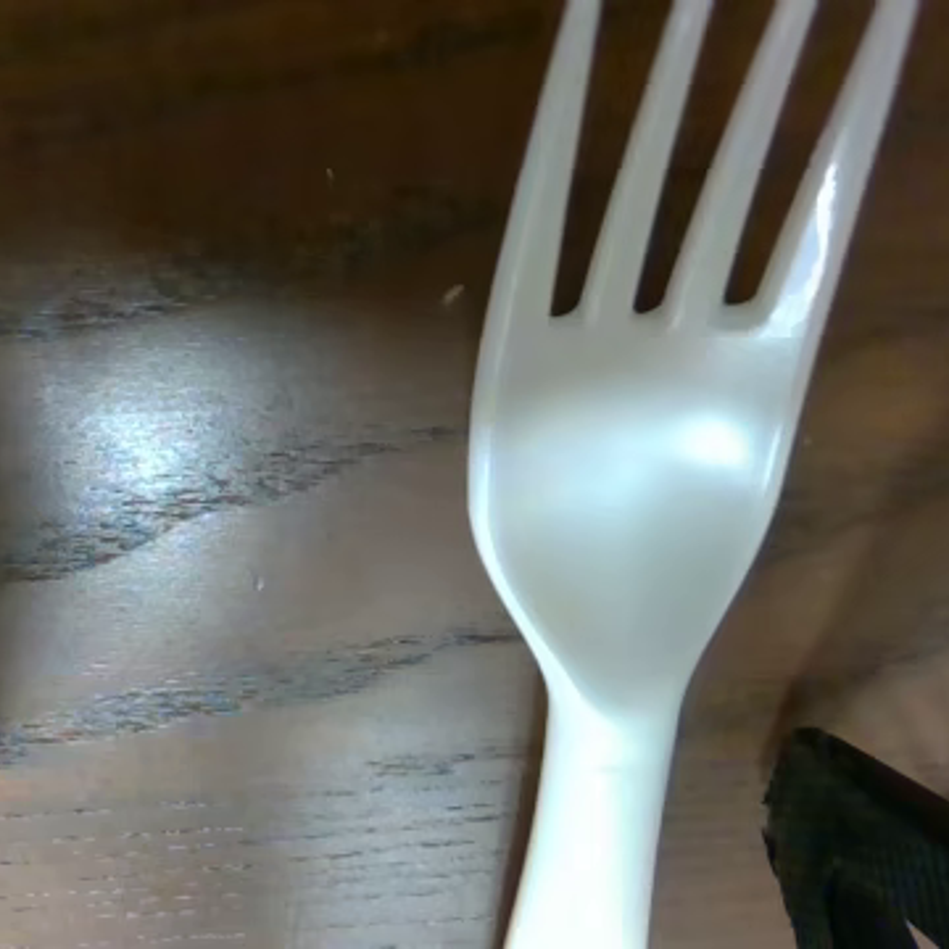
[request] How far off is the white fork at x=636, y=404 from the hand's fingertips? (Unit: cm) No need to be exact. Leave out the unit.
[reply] 5
